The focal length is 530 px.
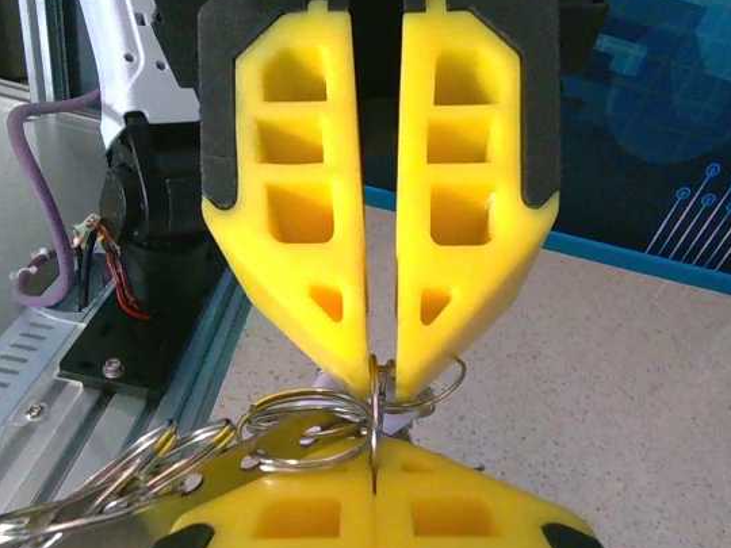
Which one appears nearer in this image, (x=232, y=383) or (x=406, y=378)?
(x=406, y=378)

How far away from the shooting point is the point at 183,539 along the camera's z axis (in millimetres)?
62

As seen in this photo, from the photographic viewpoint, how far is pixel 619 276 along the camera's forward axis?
0.65 m

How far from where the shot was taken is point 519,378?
1.499 feet

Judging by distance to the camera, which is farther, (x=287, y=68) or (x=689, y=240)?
(x=689, y=240)

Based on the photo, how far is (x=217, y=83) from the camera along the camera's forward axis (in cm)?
8.8

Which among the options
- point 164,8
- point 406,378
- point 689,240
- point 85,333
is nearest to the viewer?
point 406,378

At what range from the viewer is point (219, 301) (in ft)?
1.44

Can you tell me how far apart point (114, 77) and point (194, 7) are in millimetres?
252

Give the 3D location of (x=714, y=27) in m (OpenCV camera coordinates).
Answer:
(0.387, -0.273, 0.578)

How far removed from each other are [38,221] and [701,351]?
2.199 ft

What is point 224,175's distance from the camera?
0.09 metres

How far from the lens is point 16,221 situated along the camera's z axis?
463mm

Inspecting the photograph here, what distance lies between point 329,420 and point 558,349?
0.45 metres

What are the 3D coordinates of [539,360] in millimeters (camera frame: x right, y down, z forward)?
(159, 79, 482)

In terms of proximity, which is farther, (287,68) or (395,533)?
(287,68)

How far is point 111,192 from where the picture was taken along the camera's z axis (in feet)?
1.10

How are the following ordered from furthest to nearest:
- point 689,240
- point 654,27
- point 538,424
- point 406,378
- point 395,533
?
point 689,240 > point 654,27 > point 538,424 > point 406,378 > point 395,533

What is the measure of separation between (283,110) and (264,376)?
327 mm

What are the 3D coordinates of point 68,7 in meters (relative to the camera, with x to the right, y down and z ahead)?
(-0.336, -0.302, 0.592)

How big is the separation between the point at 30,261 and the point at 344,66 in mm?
418

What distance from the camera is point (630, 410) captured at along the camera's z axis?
457 millimetres

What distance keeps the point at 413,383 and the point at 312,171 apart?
0.123 ft
